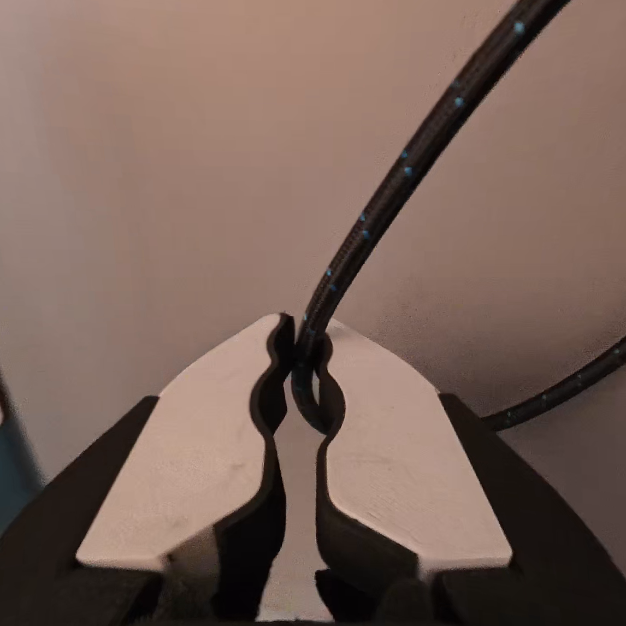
<question>For this image, determine the depth of the spot at pixel (x=93, y=621).</question>
<answer>Its depth is about 5.2cm.</answer>
<question>From this vantage point, how far off is the spot at pixel (x=335, y=585)?</question>
<answer>25.0cm from the camera.</answer>
<question>Tell me the distance between the camera and the spot at pixel (x=527, y=622).</question>
<answer>I'd say 5.3cm.</answer>
<question>Between the spot at pixel (x=555, y=426) and the spot at pixel (x=356, y=517), what's closest to the camera?</question>
<answer>the spot at pixel (x=356, y=517)</answer>
<question>What depth would a depth sensor at the camera report for the spot at pixel (x=86, y=42)?</question>
<answer>Roughly 18.3cm from the viewpoint.</answer>
<question>distance the spot at pixel (x=335, y=585) and the spot at pixel (x=356, y=517)</question>
<answer>It's about 22.8cm.</answer>
